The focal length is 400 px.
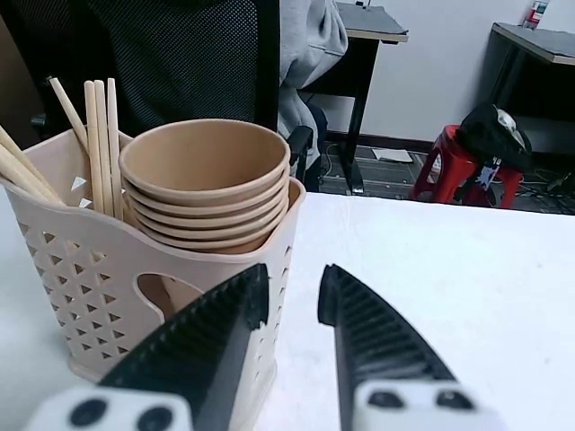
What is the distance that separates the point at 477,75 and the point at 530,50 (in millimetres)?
450

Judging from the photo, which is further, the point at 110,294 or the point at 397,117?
the point at 397,117

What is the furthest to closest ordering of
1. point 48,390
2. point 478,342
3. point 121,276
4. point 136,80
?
1. point 136,80
2. point 478,342
3. point 48,390
4. point 121,276

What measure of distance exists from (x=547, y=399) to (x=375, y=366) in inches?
12.37

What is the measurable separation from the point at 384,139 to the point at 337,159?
343 mm

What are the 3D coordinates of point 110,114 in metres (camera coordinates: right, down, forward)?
(-0.106, -0.058, 0.233)

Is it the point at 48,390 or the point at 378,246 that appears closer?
the point at 48,390

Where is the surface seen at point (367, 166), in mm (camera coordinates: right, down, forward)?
(391, -270, 2212)

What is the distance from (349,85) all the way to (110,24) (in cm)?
145.5

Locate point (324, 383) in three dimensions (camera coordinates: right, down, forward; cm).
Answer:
(2.2, 12.6, 30.5)

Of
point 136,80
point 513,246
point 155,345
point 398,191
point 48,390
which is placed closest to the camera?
point 155,345

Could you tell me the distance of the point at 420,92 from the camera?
2.187 m

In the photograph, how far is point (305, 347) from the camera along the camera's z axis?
0.330 meters

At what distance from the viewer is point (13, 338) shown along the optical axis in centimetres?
30.1

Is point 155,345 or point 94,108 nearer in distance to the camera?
point 155,345

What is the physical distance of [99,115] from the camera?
230mm

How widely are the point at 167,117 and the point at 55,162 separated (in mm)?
514

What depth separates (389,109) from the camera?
225.7 cm

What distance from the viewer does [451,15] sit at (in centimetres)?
197.1

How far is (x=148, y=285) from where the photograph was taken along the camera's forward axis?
0.217 metres

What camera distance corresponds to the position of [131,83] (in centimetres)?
69.2

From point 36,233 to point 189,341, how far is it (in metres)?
0.167

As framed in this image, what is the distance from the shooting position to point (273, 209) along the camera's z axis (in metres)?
0.181
